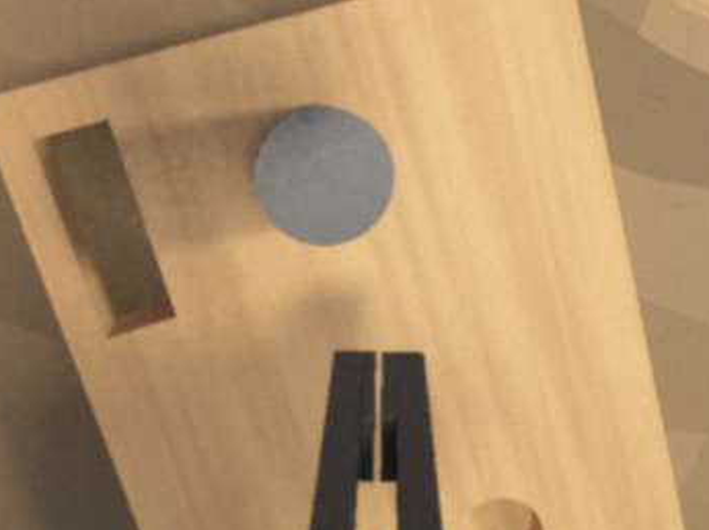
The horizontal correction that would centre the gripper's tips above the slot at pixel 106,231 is 57 mm.
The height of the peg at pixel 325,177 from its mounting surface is 27 mm.
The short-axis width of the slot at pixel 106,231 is 17 mm.
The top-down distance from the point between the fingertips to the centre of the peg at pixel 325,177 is 33 mm.
